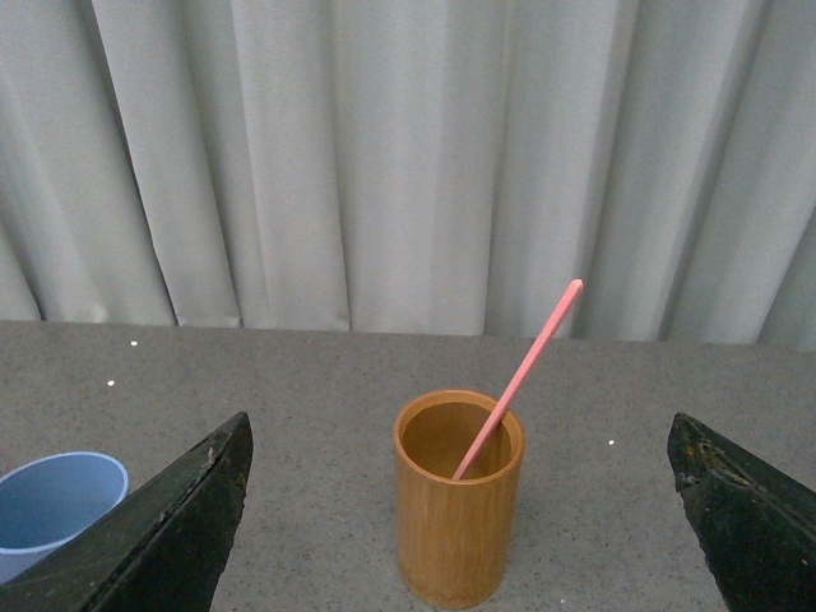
1. in the cam frame, jaws up or down toward the blue cup
down
2. Side of the blue cup with respect to the end effector: left or right?
left
3. how far in front of the tool tip is the blue cup, along the approach
[cm]
13.8
